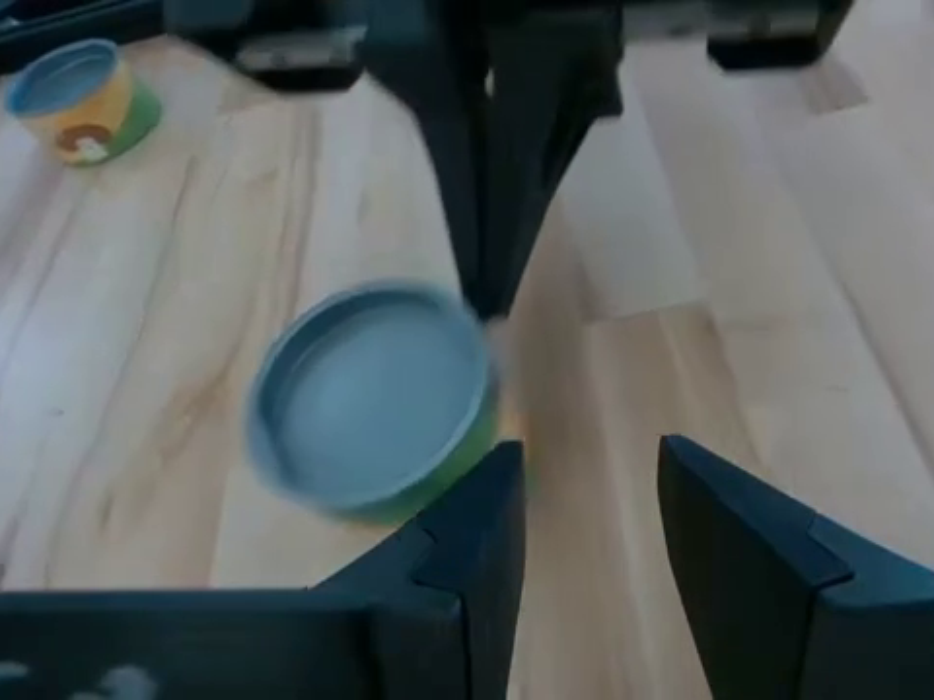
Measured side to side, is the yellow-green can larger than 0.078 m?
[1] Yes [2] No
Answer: 2
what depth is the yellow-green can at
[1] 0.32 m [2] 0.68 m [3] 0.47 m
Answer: 1
